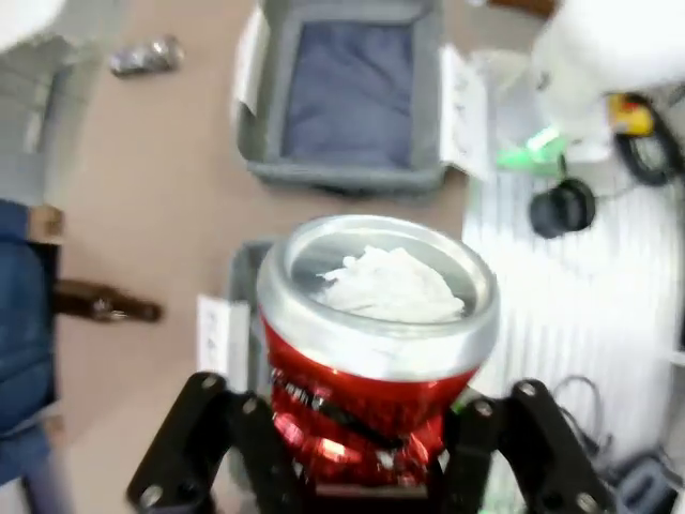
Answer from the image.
- farther item, point (137, 89) vs point (101, 45): Point (101, 45).
- farther item, point (311, 51) vs point (527, 347): Point (527, 347).
- farther item, point (15, 157) vs point (134, 218): Point (15, 157).
- depth reading for point (652, 427): 0.54 metres.
